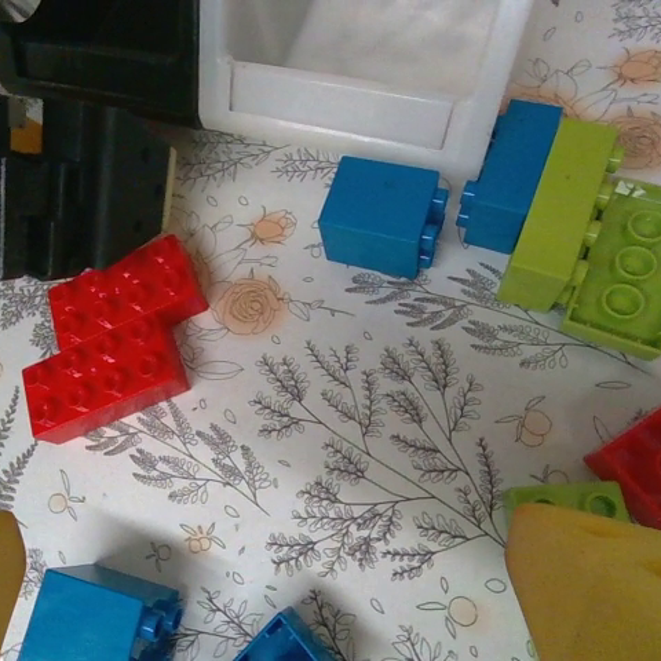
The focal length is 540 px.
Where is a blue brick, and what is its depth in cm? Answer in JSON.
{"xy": [382, 219], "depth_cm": 19.9}
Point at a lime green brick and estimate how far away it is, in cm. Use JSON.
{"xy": [572, 193], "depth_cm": 18.5}
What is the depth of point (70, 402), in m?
0.21
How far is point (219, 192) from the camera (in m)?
0.26
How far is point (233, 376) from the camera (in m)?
0.23
